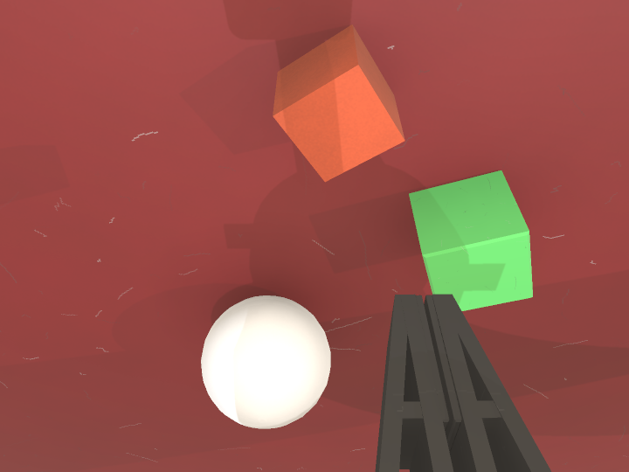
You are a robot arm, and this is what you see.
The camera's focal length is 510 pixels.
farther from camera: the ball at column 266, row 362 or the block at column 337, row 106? The ball.
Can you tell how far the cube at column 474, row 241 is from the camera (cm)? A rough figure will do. 17 centimetres.
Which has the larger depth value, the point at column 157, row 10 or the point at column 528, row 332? The point at column 528, row 332.
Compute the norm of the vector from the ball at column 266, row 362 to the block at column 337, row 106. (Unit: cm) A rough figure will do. 11 centimetres.
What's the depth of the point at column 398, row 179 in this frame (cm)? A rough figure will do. 19 centimetres.
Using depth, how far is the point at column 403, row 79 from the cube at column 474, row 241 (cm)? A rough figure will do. 6 centimetres.
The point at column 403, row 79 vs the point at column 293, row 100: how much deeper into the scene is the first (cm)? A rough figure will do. 2 centimetres.
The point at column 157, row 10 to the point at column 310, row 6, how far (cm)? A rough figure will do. 5 centimetres.
